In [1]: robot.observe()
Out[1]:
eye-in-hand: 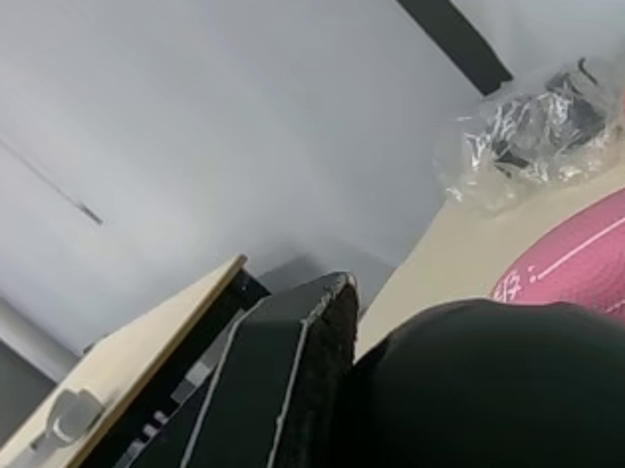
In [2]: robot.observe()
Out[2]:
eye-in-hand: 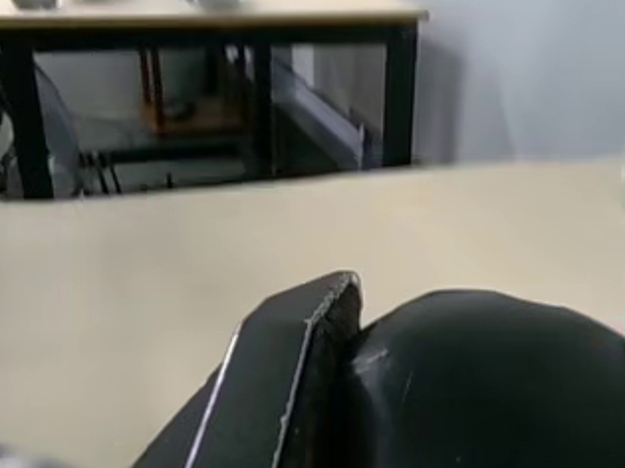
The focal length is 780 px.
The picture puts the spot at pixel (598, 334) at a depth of 8 centimeters.
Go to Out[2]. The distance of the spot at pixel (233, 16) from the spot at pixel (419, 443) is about 131 centimeters.
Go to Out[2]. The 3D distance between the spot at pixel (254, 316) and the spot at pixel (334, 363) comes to 1 centimeter.
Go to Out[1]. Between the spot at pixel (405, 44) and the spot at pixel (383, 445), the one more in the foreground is the spot at pixel (383, 445).
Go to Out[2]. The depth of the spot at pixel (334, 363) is 8 centimeters.
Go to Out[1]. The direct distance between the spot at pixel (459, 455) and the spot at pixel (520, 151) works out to 66 centimeters.
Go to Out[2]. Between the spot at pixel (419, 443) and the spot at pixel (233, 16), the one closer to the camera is the spot at pixel (419, 443).
